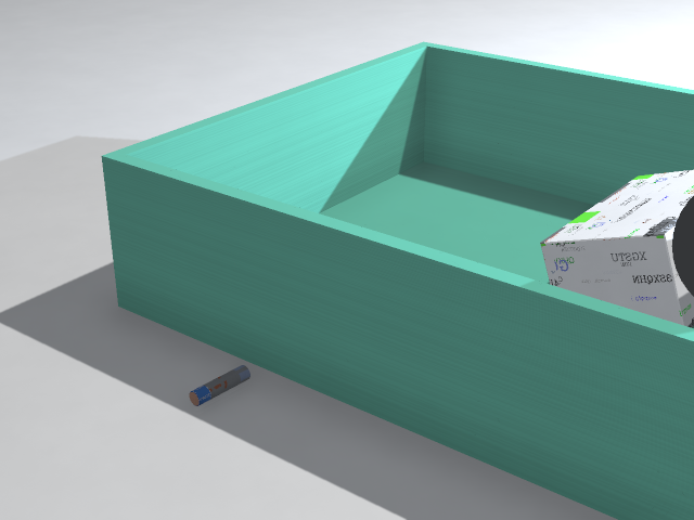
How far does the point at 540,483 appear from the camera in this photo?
60.8 centimetres

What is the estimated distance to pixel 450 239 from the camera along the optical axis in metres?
0.905

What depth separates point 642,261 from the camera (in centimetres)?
69.9

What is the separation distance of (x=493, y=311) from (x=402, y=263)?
0.203 feet

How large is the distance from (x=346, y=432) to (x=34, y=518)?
0.616 ft

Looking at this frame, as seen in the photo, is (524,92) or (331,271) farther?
(524,92)

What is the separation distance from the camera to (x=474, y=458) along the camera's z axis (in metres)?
0.632

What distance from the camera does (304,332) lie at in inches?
27.07

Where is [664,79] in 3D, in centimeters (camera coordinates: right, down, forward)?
(39.5, -22.5, 134.1)

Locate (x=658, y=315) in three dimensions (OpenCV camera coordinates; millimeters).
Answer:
(204, 37, 705)

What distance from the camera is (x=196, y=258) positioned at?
0.729 meters

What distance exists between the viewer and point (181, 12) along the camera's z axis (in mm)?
1699

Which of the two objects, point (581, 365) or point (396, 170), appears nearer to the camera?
point (581, 365)

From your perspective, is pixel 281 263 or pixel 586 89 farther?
pixel 586 89

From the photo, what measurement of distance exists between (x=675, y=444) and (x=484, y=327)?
117 millimetres

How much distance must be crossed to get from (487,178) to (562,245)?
1.011 feet

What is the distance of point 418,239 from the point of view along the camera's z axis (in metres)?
0.905

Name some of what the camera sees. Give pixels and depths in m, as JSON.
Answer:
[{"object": "battery", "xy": [219, 385], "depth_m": 0.691}]
